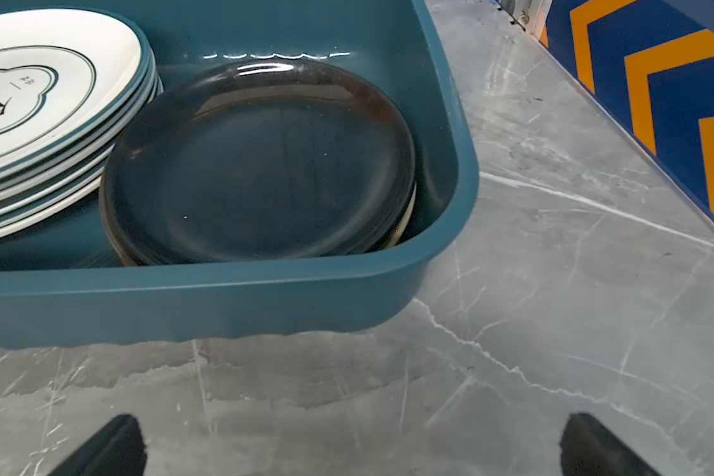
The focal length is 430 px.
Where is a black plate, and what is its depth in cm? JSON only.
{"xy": [265, 164], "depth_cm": 23.1}
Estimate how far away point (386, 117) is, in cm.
23.0
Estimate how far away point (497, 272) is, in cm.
21.8
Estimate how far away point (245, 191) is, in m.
0.220
